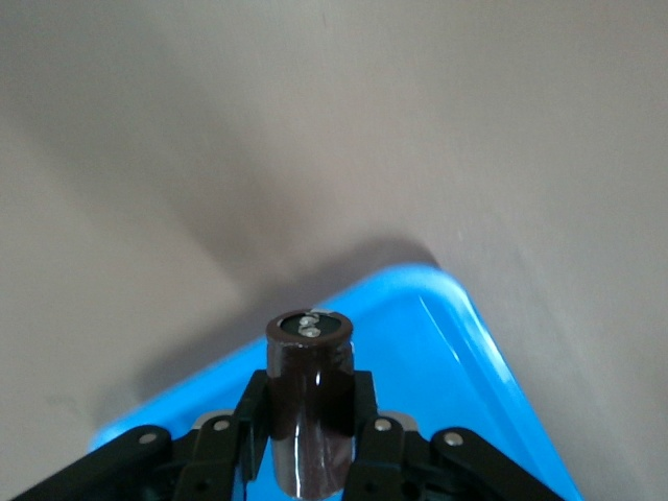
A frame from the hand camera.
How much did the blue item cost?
I can't tell its price from the photo.
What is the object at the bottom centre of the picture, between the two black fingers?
It is a dark brown, shiny cylinder with metal terminals on its end, which looks like a capacitor.
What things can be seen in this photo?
A dark brown cylinder, black gripper fingers, a blue tray and a plain greyish surface.
Report the point-to-point distance between the surface at <368, 232> and the dark brown electrolytic capacitor near <310, 390>. Answer in cm. Return JSON.
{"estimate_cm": 12.4}
